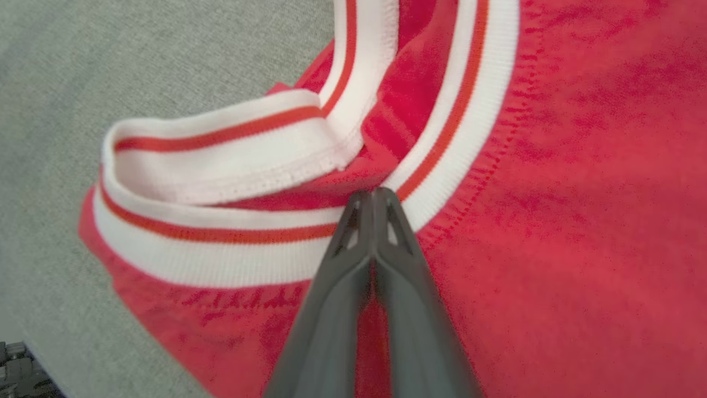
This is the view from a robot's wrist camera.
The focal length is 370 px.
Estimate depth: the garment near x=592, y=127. It's roughly 3.4 inches from the lens.
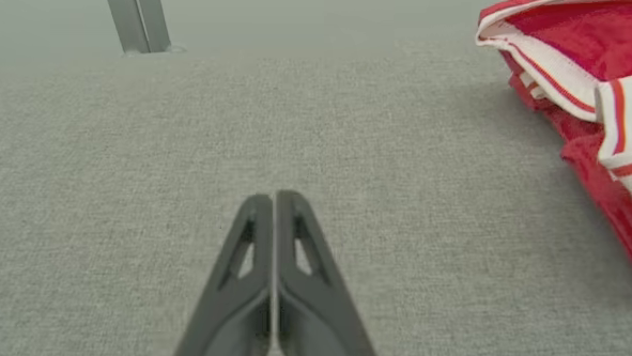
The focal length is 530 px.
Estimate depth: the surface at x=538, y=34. It's roughly 10.9 inches from the lens.
